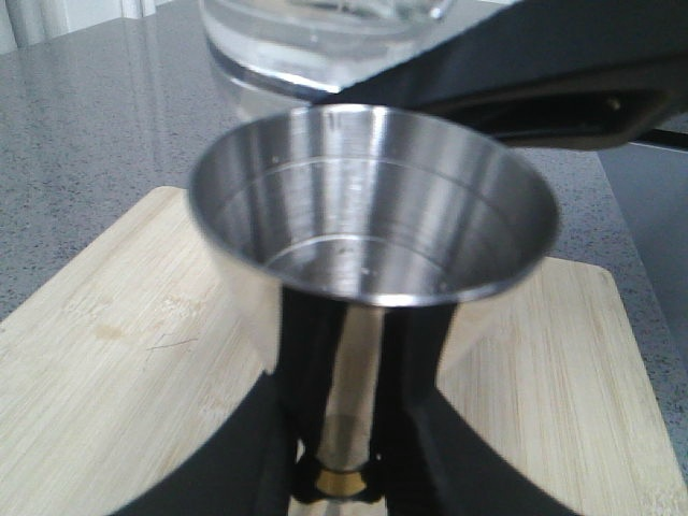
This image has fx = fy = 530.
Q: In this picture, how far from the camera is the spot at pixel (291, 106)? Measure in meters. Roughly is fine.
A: 0.10
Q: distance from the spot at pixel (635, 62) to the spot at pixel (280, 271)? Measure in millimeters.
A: 67
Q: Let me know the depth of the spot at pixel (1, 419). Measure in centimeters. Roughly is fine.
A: 19
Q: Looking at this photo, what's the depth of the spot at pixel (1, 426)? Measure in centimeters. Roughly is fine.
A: 19
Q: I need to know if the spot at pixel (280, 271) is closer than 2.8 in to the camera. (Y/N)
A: N.
